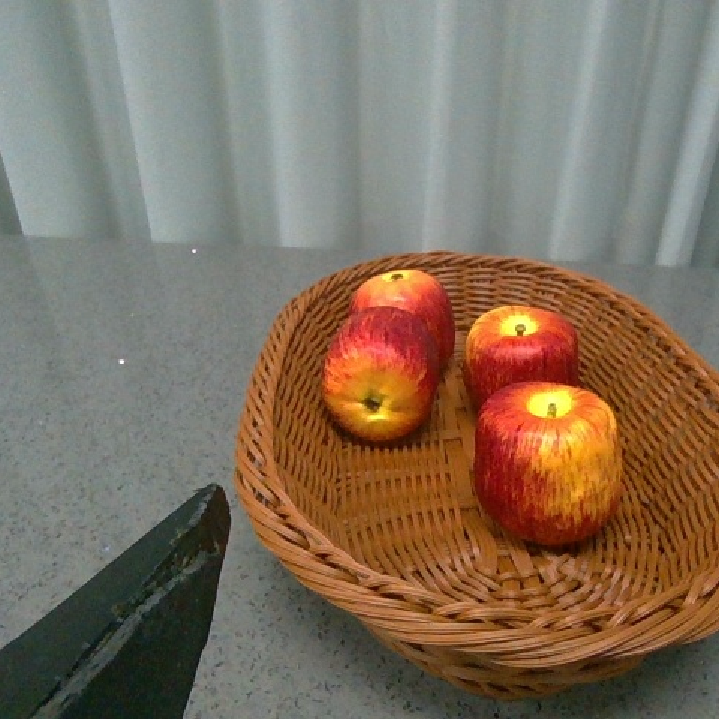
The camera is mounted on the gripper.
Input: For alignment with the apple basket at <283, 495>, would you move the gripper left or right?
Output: Left
